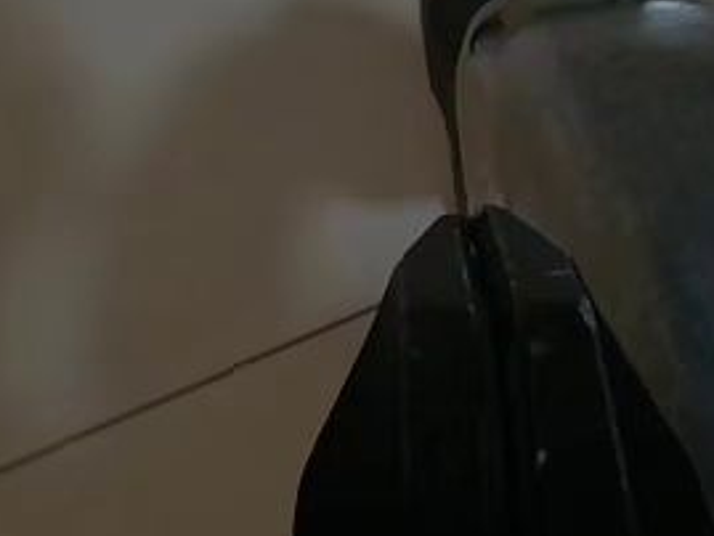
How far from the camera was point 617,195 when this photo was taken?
13.7 centimetres

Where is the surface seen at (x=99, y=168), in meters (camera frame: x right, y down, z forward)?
(-0.139, -0.055, 0.591)

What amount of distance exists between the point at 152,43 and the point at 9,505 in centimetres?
28.9

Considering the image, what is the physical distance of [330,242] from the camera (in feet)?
1.992

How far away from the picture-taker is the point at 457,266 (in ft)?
0.309

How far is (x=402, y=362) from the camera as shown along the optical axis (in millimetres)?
83

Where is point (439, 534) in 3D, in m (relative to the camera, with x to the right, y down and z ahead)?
(0.005, 0.017, 0.072)

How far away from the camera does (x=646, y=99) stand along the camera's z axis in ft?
0.540

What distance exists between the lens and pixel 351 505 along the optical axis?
0.075 m

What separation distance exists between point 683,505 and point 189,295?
552 mm

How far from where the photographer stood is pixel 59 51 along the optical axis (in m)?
0.572

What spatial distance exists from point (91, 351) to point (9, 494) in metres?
0.107

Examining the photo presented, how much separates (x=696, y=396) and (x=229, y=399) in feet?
1.770

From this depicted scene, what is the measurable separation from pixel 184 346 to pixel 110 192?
97 millimetres

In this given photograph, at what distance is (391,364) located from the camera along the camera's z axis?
0.084 metres

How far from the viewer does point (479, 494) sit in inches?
2.94

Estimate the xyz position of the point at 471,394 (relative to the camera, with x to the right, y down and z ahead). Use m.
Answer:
(0.008, 0.009, 0.081)
